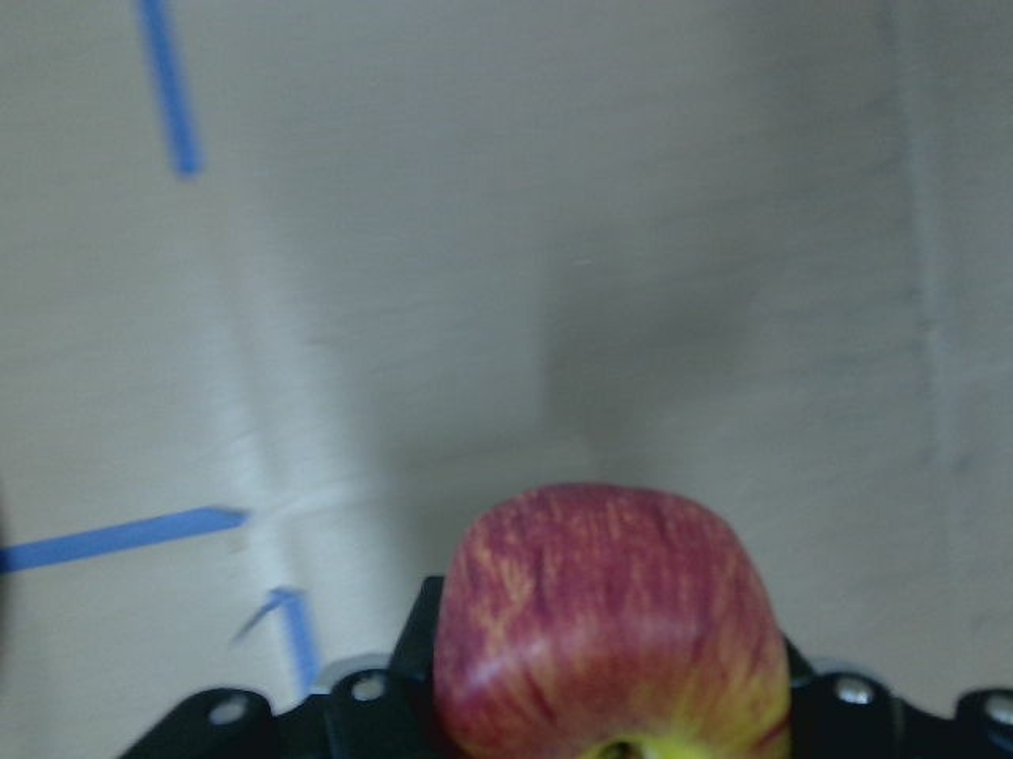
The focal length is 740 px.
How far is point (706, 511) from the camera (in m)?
0.126
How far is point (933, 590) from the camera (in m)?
0.276
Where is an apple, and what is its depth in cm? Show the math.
Position in the image: (607, 628)
Endpoints: (439, 621), (774, 621)
Apparent span = 774 - 439 = 335 px
Actual span ≈ 5.1 cm
Distance = focal length * actual span / apparent span = 740 * 5.1 / 335 = 11.3 cm
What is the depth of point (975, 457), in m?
0.265
